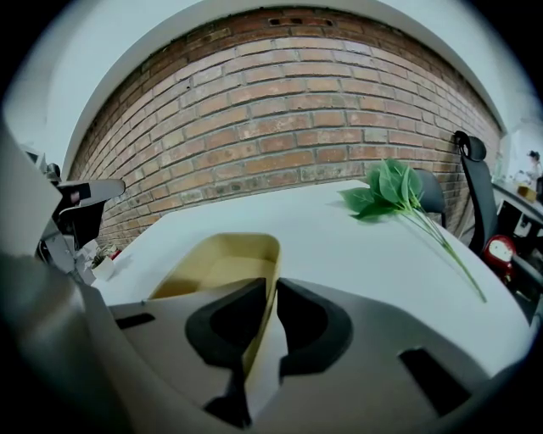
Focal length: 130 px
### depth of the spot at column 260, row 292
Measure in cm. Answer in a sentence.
From the viewpoint of this photo, the spot at column 260, row 292 is 9.2 cm away.

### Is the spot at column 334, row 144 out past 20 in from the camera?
no

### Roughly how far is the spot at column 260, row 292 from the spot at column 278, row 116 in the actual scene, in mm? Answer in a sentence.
The spot at column 278, row 116 lies at a distance from the spot at column 260, row 292 of about 436 mm.

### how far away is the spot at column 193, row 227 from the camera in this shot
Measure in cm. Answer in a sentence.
The z-distance from the camera to the spot at column 193, row 227 is 32.1 cm.

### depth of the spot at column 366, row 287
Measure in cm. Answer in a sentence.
Relative to the camera, the spot at column 366, row 287 sits at a depth of 11.1 cm.

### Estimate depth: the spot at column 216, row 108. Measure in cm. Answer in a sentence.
Measured from the camera, the spot at column 216, row 108 is 31.7 cm away.

